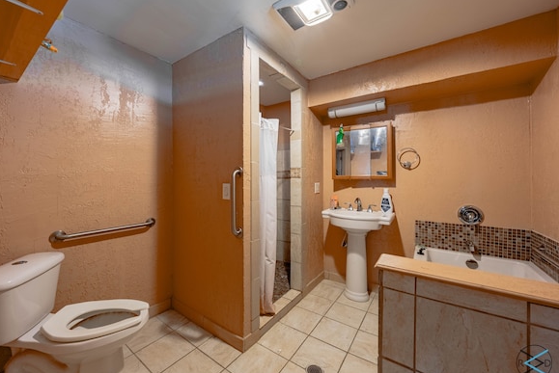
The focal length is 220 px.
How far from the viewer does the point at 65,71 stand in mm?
1456

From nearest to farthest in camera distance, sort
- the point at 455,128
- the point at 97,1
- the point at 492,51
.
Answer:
the point at 97,1 → the point at 492,51 → the point at 455,128

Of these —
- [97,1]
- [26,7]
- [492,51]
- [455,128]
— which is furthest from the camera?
[455,128]

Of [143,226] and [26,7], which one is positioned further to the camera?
[143,226]

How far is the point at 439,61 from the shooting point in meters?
1.78

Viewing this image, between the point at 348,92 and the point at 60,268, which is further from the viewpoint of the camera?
the point at 348,92

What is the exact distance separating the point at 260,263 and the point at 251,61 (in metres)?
1.58

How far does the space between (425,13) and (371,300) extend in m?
2.46

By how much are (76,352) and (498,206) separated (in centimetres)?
307

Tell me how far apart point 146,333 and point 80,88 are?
193 centimetres

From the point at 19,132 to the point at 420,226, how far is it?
3.23 m

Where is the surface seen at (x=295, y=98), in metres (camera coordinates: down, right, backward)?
(-0.93, 0.17, -2.30)

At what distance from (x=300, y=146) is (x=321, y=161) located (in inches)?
20.6

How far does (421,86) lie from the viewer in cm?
190

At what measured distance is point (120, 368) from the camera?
1212mm

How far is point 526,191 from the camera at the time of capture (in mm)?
1824

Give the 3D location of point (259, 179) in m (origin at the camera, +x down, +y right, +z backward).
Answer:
(-0.05, -0.17, -1.72)

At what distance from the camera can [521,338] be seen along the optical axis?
599 mm

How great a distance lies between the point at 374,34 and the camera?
5.54ft

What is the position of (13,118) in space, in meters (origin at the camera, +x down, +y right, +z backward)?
(-0.42, -1.63, -1.27)

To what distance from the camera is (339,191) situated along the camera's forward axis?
2.61 meters

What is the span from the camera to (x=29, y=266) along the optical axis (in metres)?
1.15
